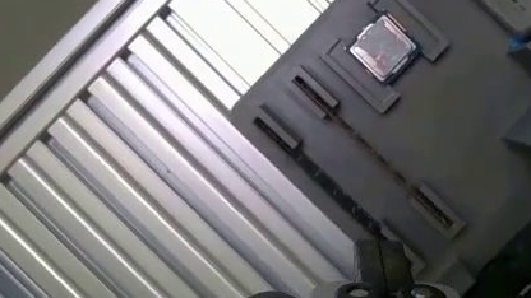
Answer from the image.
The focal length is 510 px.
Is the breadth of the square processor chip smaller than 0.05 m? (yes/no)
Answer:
yes
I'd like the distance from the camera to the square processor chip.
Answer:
0.322 m, roughly.
